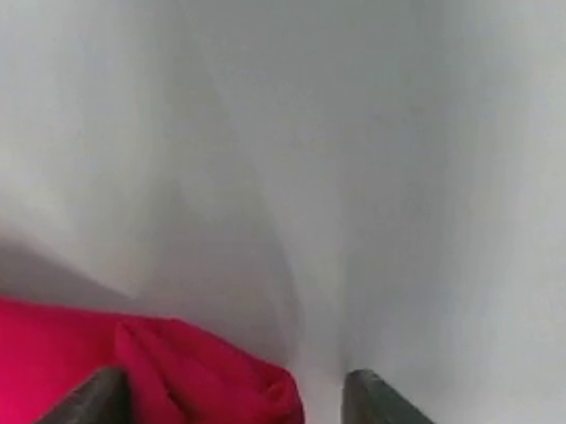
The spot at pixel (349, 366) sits 15.3 centimetres from the camera.
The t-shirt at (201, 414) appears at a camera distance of 14.4 centimetres.
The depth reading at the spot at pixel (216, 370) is 14.9 centimetres.
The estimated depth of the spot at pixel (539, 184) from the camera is 13.6 centimetres.
